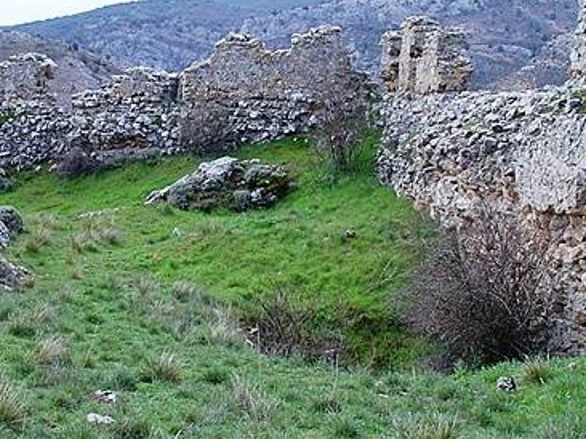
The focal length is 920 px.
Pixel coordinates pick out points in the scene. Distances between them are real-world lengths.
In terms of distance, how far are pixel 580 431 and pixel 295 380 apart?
3.28 metres

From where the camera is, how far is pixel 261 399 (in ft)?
28.9

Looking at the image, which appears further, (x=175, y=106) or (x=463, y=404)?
(x=175, y=106)

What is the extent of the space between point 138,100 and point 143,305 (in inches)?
514

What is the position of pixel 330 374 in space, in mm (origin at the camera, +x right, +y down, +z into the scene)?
(437, 1806, 10715)

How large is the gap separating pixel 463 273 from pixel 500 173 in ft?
10.7

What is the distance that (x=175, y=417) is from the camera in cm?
843

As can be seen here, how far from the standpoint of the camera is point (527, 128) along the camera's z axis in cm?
1446

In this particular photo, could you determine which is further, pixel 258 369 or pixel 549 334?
pixel 549 334

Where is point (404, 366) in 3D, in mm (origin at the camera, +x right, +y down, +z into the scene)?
(1550, 2061, 12982)

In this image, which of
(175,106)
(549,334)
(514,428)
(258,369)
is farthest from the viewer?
(175,106)

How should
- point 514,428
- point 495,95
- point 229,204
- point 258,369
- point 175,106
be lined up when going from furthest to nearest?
point 175,106
point 229,204
point 495,95
point 258,369
point 514,428

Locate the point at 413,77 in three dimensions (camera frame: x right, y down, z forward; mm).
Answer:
(2745, -3237, 22088)

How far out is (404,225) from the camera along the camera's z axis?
1765 cm

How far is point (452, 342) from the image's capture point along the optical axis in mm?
12390

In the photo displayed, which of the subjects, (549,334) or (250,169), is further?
(250,169)

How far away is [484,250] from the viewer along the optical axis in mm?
12801

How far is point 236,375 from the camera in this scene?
1006cm

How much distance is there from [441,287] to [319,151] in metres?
10.3

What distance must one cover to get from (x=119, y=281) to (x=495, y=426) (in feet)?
28.1

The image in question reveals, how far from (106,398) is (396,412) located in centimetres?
282

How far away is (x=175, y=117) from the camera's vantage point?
2548 cm

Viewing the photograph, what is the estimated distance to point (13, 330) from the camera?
11.3 m
